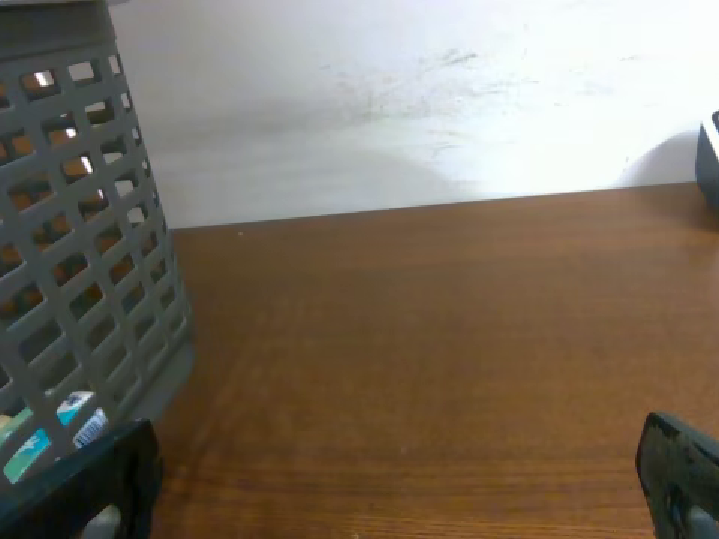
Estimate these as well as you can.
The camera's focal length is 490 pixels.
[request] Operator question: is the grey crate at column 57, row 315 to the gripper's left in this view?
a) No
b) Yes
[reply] b
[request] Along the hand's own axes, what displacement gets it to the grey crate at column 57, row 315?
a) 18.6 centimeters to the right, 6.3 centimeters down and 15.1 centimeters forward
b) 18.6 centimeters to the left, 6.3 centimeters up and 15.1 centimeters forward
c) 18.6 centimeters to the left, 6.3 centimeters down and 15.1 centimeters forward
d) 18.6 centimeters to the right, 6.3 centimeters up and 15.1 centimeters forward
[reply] c
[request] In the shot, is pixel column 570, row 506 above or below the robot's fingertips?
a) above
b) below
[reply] b
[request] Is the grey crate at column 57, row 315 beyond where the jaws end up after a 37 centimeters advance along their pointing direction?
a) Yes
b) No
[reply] b
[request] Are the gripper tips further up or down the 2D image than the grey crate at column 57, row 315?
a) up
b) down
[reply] b
